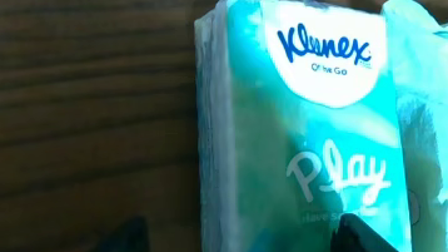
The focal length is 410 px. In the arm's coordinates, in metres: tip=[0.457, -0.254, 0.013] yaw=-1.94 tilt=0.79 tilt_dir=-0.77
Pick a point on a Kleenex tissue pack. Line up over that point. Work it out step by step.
Kleenex tissue pack: pixel (300, 151)
Spot straight below the gripper: (234, 237)
Offset right in the picture: about 0.008 m
Offset up in the picture: about 0.019 m
Picture right, in the arm's axes = (cos(yaw), sin(yaw)) = (cos(-1.94), sin(-1.94)) = (-0.361, -0.933)
Picture up, in the arm's axes = (-sin(yaw), cos(yaw)) = (0.933, -0.361)
Move = offset right * picture right + offset up * picture up = 0.008 * (-0.361, -0.933) + 0.019 * (0.933, -0.361) = (0.015, -0.014) m
Goal = tip + move = (0.457, -0.254) + (0.015, -0.014) = (0.472, -0.268) m
Length of the move = sqrt(0.015^2 + (-0.014)^2) = 0.021 m
Lined up before the move (within 0.02 m)? 0.021 >= 0.02, so no
